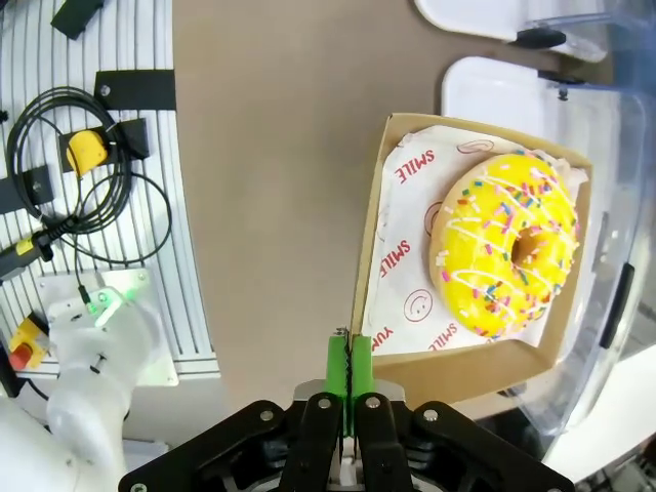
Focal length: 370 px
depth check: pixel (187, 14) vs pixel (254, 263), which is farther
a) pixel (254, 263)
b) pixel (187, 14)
a
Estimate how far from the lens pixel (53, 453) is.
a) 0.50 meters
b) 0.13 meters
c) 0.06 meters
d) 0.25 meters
d
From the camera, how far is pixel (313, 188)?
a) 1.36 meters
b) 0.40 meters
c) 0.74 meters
b
